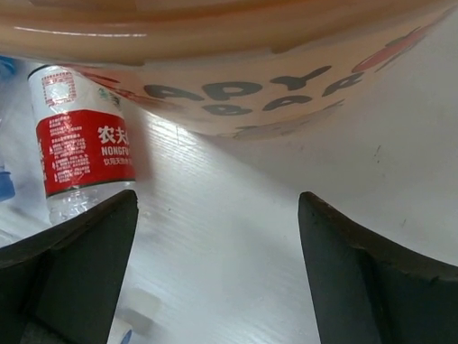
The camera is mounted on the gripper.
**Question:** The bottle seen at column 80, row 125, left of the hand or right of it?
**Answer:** left

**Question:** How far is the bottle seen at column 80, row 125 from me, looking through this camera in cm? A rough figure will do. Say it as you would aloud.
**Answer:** twenty-four centimetres

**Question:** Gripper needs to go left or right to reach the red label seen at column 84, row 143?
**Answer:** left

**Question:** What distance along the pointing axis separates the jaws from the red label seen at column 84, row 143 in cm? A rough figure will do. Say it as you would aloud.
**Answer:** eight centimetres

